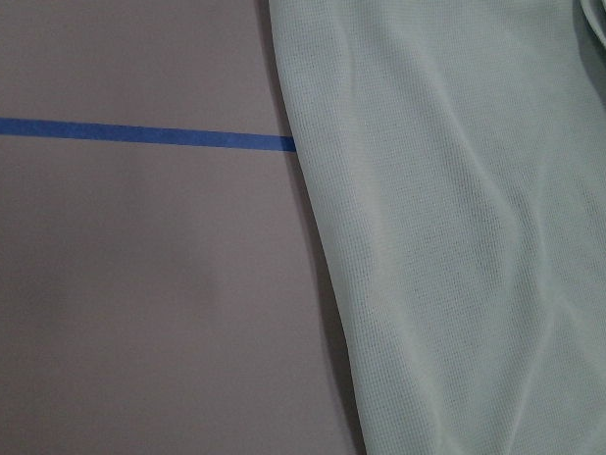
the point at (307, 53) observed depth: 0.307 meters.
proximity winner the point at (155, 410) vs the point at (380, 156): The point at (155, 410).
the point at (39, 39) camera distance: 0.268 meters.
farther object (the point at (477, 215) | the point at (295, 419)): The point at (477, 215).
camera-to-point at (313, 136) distance: 0.294 meters.
